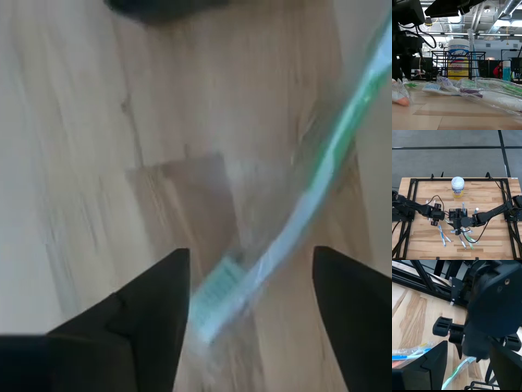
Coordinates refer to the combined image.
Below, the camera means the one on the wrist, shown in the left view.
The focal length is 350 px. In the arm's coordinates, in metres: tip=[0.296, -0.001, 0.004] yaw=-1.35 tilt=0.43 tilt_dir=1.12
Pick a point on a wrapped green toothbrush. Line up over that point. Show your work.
Wrapped green toothbrush: at (308, 186)
Where the gripper would land: (265, 252)
Offset right in the picture ≈ 0.014 m
Offset up in the picture ≈ 0.023 m
Picture right, in the arm's axes = (cos(yaw), sin(yaw)) = (cos(-1.35), sin(-1.35)) = (0.219, -0.976)
Picture up, in the arm's axes = (-sin(yaw), cos(yaw)) = (0.976, 0.219)
Move = offset right × picture right + offset up × picture up = 0.014 × (0.219, -0.976) + 0.023 × (0.976, 0.219) = (0.026, -0.009) m
Goal = tip + move = (0.296, -0.001) + (0.026, -0.009) = (0.322, -0.010) m
Length of the move = √(0.026² + (-0.009)²) = 0.028 m
Lined up to begin with (within 0.02 m)? 0.028 ≥ 0.02, so no
